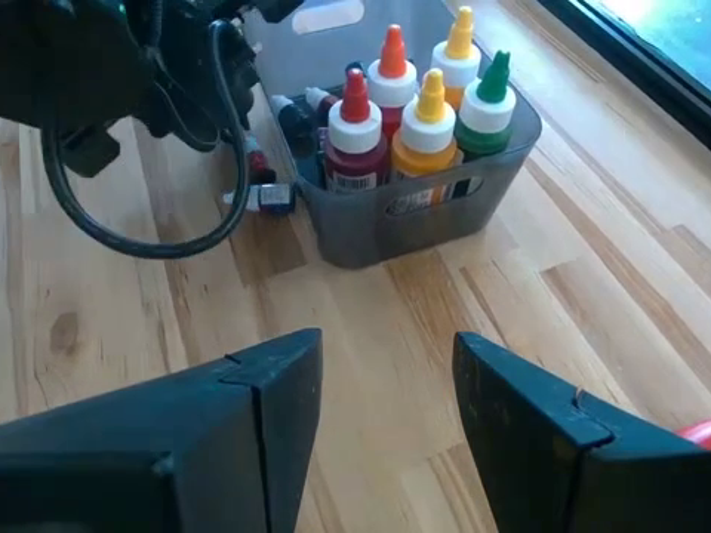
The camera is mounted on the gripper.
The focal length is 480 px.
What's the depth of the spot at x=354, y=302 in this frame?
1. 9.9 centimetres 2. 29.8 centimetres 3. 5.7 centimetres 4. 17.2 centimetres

2

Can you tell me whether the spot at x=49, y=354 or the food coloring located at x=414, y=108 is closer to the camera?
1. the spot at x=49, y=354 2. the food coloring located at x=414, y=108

2

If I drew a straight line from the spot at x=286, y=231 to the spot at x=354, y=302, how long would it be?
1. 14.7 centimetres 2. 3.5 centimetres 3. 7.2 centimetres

3

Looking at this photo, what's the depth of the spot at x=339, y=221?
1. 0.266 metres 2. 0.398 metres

1

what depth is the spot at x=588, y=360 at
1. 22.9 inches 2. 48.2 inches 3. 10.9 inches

3

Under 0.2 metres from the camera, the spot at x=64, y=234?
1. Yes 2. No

2

